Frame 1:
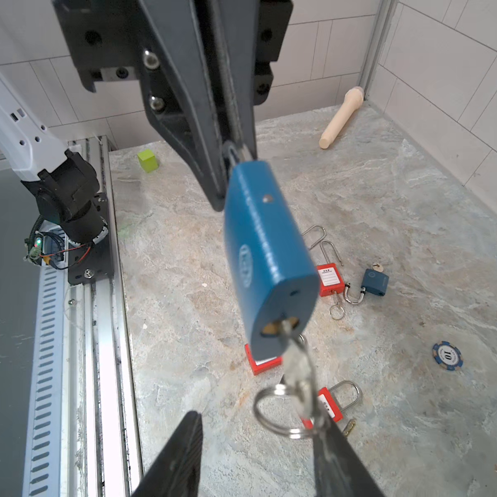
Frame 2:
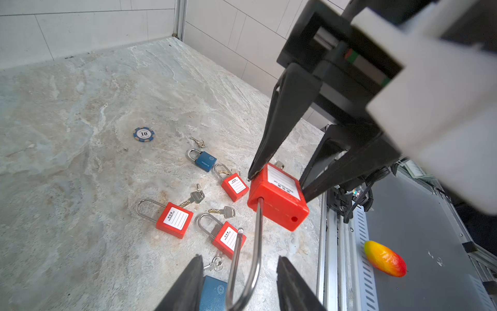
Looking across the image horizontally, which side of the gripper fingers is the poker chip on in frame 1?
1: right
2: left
1
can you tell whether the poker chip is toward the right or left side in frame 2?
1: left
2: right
1
